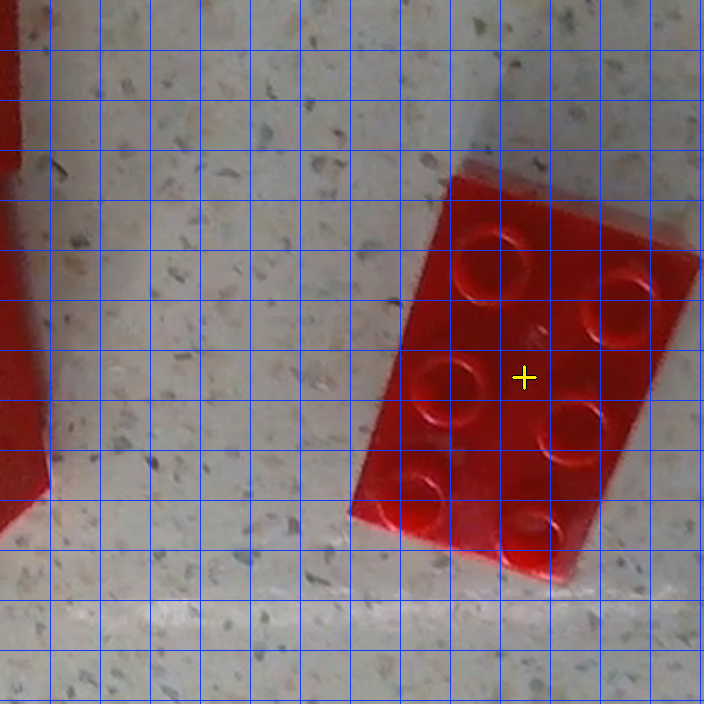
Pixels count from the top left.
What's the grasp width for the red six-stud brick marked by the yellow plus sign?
~3.1 centimetres

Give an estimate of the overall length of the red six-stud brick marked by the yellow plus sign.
~4.7 centimetres

